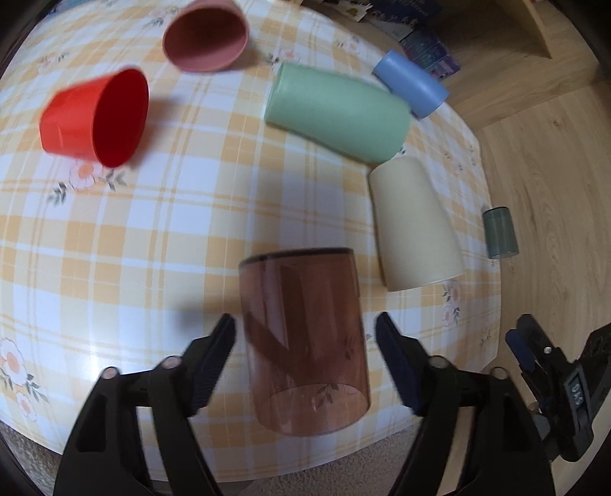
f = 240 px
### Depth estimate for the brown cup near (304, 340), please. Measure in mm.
roughly 94mm

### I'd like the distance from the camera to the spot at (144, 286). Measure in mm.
roughly 117mm

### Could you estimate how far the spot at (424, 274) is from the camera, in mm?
roughly 150mm

